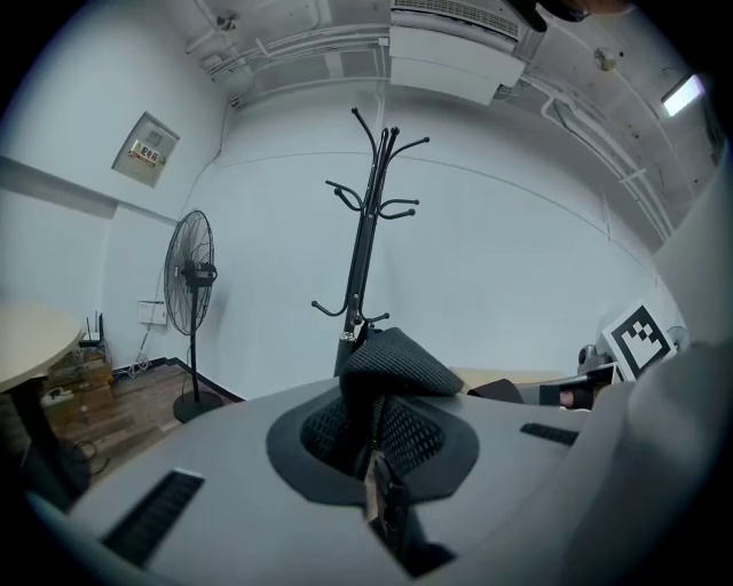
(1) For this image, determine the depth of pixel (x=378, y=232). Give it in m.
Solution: 1.110 metres
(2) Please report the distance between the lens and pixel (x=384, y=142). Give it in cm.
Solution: 51.4 centimetres
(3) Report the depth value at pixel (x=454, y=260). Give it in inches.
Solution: 41.7 inches
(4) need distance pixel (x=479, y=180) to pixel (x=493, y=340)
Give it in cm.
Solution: 119.6 centimetres
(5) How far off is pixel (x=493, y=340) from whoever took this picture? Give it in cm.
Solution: 100.1 centimetres
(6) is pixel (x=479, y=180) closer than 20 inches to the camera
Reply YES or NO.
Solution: NO
